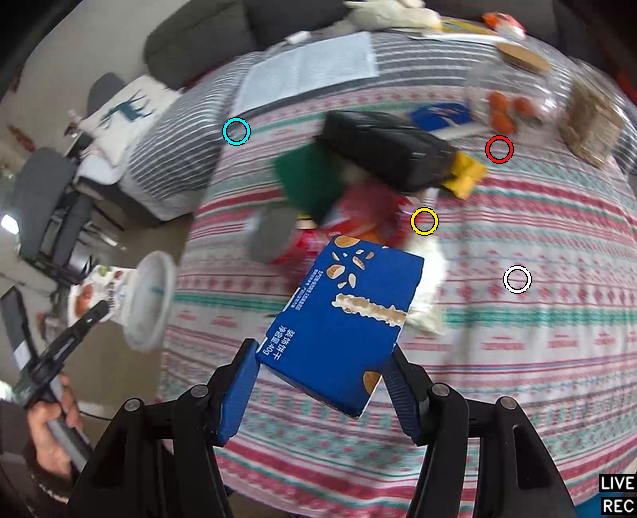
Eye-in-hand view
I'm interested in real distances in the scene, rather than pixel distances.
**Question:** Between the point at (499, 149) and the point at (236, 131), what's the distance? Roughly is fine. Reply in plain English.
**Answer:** Straight-line distance, the point at (499, 149) to the point at (236, 131): 0.46 m.

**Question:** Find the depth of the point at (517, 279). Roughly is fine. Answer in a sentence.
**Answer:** The point at (517, 279) sits 0.17 m from the camera.

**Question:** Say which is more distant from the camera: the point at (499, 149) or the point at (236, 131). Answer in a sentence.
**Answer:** Of the point at (499, 149) and the point at (236, 131), the more distant from the viewpoint is the point at (236, 131).

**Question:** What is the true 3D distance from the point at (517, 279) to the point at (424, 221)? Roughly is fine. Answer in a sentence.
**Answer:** The estimated distance from the point at (424, 221) to the point at (517, 279) is 0.11 m.

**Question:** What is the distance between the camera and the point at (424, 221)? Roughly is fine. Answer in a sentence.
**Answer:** The image puts the point at (424, 221) at a depth of 0.23 m.

